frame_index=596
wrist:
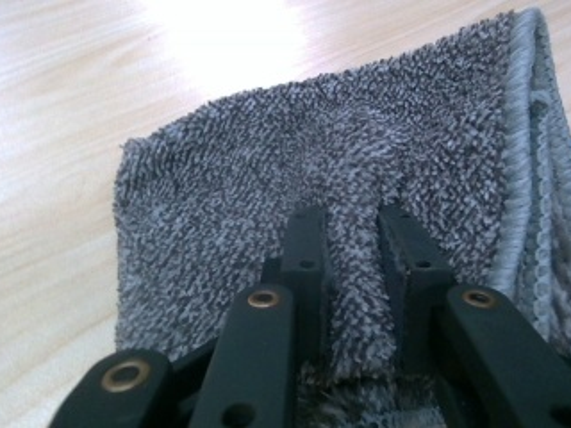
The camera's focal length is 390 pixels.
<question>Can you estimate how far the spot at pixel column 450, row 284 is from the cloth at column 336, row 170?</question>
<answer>roughly 50 mm</answer>
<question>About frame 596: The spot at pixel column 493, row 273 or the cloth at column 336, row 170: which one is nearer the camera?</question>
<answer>It looks like the spot at pixel column 493, row 273 is nearer.</answer>
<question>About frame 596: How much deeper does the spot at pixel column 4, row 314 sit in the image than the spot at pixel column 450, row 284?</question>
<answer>Just about 58 mm.</answer>
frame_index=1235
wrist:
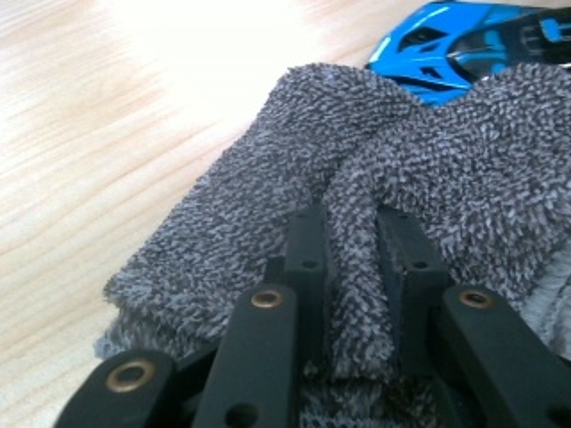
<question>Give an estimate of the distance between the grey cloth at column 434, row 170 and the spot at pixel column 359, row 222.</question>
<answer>~21 mm</answer>
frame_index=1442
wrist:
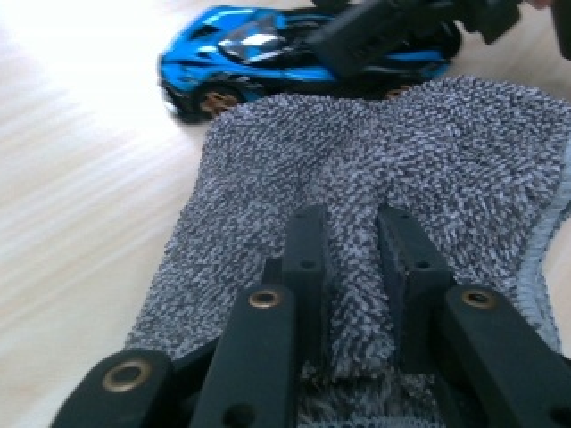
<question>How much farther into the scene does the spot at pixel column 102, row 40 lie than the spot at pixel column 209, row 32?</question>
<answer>Close to 32 mm.</answer>
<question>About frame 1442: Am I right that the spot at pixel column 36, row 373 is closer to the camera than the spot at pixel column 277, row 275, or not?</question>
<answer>No.</answer>
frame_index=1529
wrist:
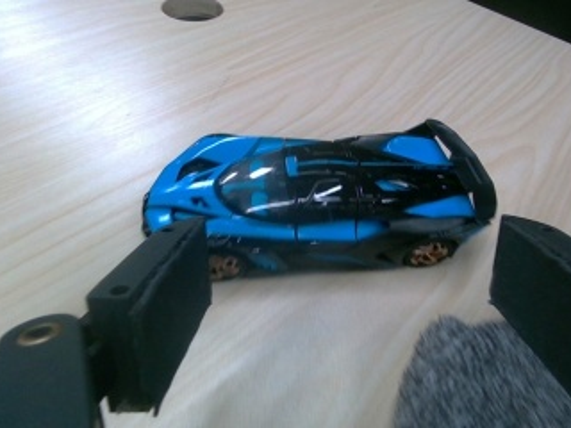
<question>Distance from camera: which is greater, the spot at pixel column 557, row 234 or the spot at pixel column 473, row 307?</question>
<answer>The spot at pixel column 473, row 307 is further.</answer>
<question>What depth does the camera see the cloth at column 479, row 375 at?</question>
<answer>Looks like 142 mm.</answer>
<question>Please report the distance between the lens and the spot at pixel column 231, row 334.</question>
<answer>It's 149 mm away.</answer>
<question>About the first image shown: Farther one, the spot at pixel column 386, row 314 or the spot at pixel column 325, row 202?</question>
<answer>the spot at pixel column 325, row 202</answer>
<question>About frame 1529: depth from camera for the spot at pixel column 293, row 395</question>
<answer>Close to 136 mm.</answer>
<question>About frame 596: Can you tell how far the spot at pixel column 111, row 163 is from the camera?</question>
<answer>Maybe 159 mm.</answer>
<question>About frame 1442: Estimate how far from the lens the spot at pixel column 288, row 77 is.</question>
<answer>About 179 mm from the camera.</answer>
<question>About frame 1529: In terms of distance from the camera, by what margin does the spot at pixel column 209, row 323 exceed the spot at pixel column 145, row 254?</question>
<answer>The gap is 70 mm.</answer>
